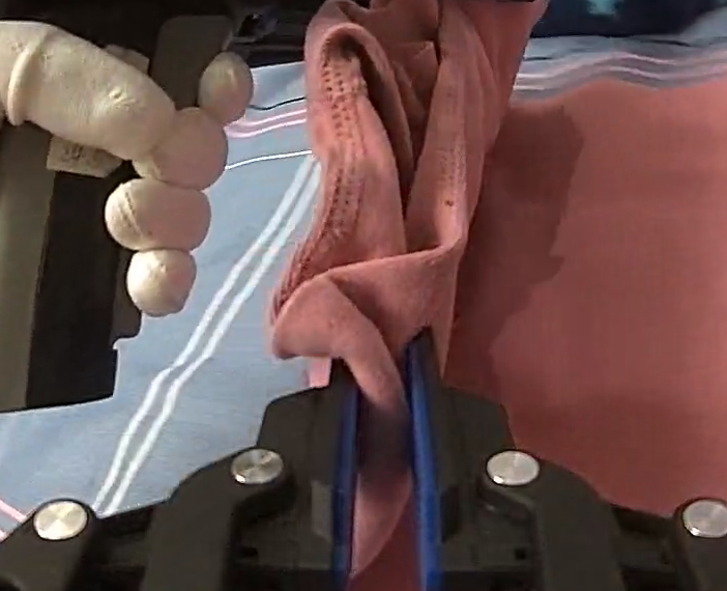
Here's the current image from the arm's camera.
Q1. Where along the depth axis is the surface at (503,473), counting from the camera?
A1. 8.4 centimeters

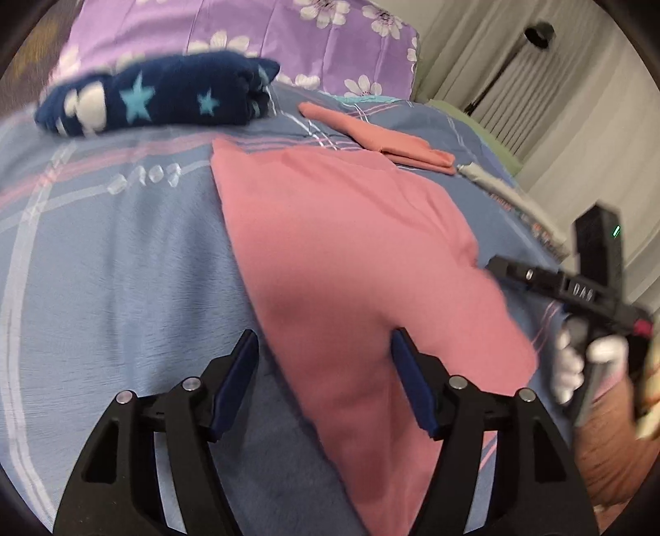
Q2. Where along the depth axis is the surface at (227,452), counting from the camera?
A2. 8.3 centimeters

